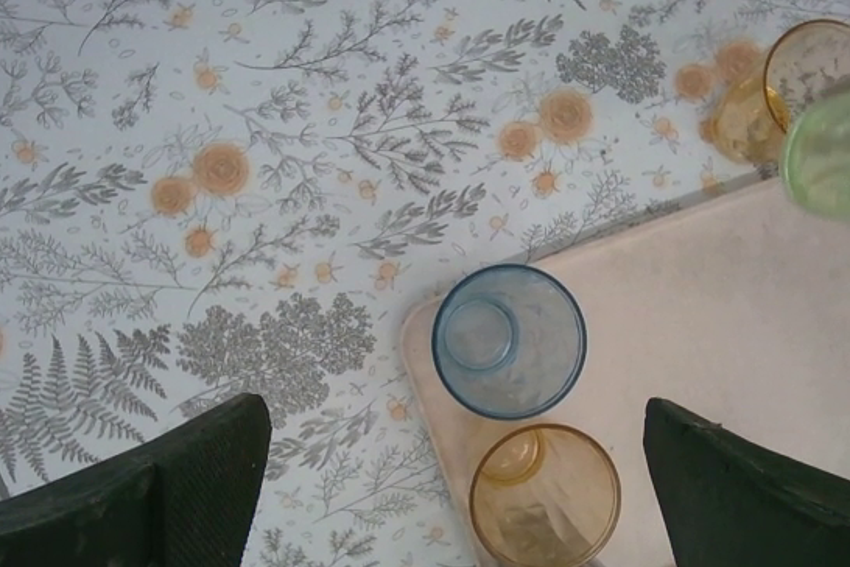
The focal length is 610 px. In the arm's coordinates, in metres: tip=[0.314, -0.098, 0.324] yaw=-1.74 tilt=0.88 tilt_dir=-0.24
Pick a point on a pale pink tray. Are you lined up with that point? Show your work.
Pale pink tray: pixel (740, 307)
Spot straight below the gripper: (423, 358)
Gap right in the image ≈ 0.251 m
Gap up in the image ≈ 0.039 m
Image right, in the arm's axes = (cos(yaw), sin(yaw)) = (cos(-1.74), sin(-1.74)) = (-0.168, -0.986)
Image up, in the arm's axes = (-sin(yaw), cos(yaw)) = (0.986, -0.168)
Move = gap right * image right + gap up * image up = 0.251 * (-0.168, -0.986) + 0.039 * (0.986, -0.168) = (-0.004, -0.254) m
Goal = tip + move = (0.314, -0.098) + (-0.004, -0.254) = (0.310, -0.352) m
Distance to move = sqrt((-0.004)^2 + (-0.254)^2) = 0.254 m
Lined up (within 0.02 m)? 0.254 >= 0.02, so no
